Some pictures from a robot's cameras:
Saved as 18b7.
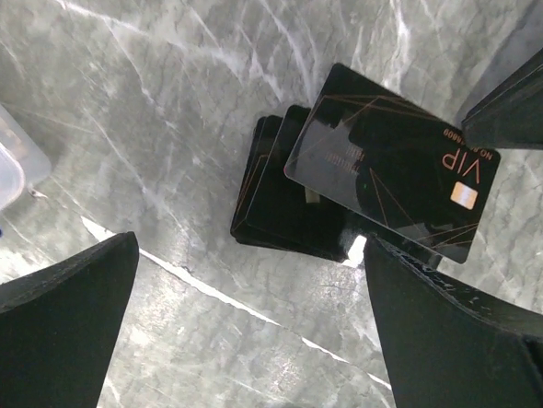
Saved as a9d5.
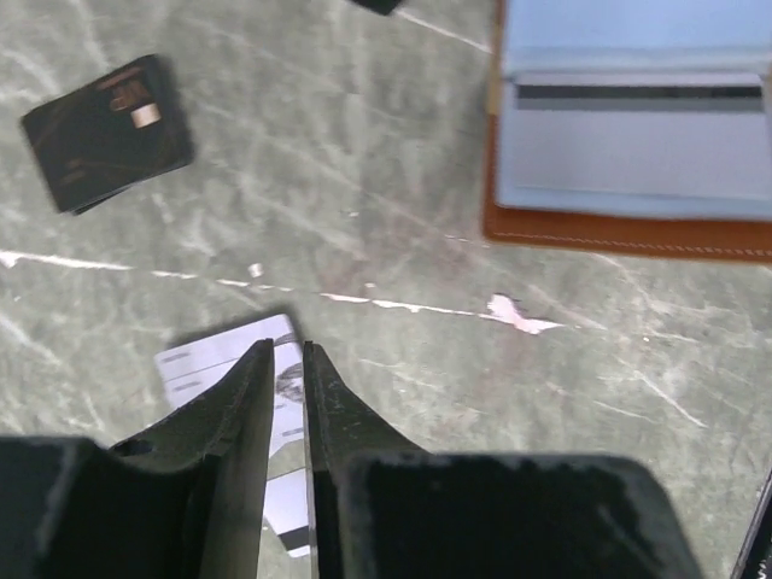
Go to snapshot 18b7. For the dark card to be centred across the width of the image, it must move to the left.
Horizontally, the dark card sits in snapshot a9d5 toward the left.
